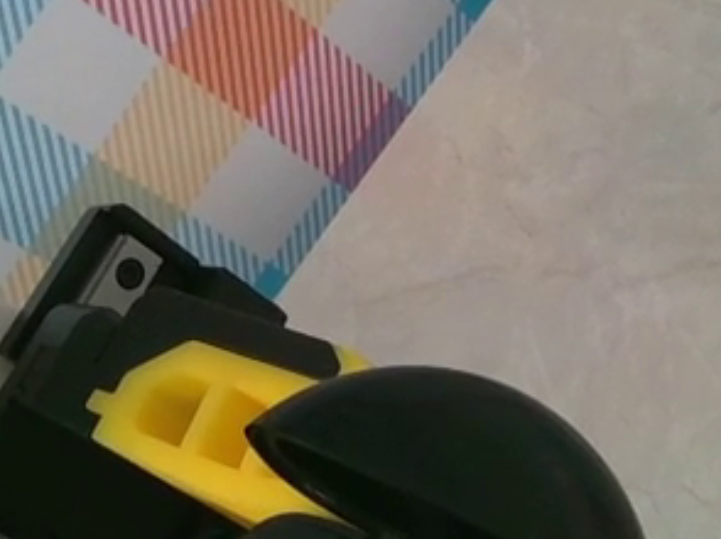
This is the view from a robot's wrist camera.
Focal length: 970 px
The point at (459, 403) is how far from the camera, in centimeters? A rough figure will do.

Depth: 10 centimeters.

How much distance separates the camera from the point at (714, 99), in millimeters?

Roughly 521 millimeters.

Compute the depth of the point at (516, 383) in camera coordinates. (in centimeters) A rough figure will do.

It's 53 centimeters away.

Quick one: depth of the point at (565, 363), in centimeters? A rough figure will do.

It's about 51 centimeters away.

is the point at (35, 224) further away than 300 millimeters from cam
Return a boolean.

True

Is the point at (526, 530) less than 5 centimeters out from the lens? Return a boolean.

False

